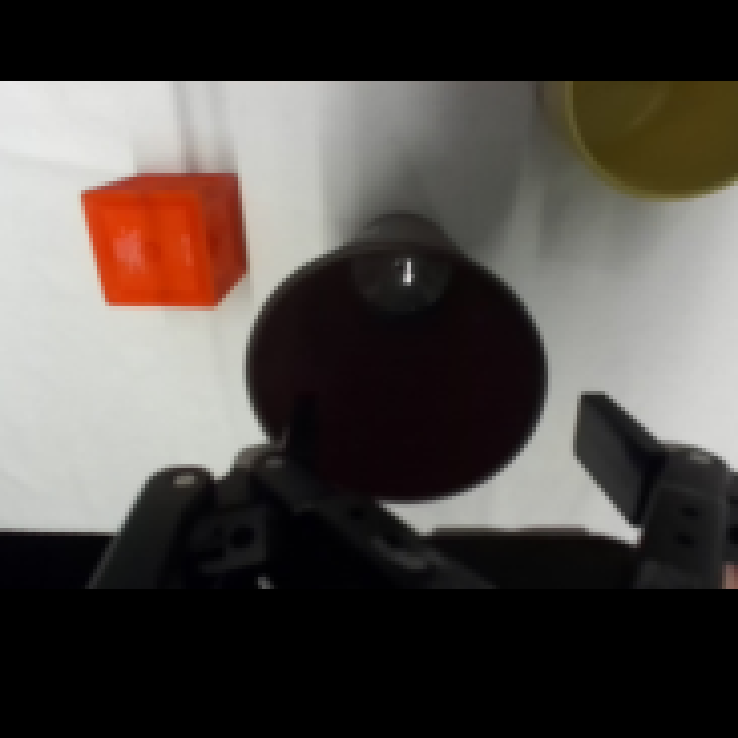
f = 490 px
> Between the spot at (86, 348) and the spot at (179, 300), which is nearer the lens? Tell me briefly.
Going with the spot at (179, 300).
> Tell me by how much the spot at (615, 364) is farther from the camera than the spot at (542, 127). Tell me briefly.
Depth difference is 5.3 centimeters.
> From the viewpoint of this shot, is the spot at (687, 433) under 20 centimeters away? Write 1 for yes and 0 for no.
0
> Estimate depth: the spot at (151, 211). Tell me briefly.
Looks like 21.3 centimeters.
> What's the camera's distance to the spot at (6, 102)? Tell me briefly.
About 24.5 centimeters.
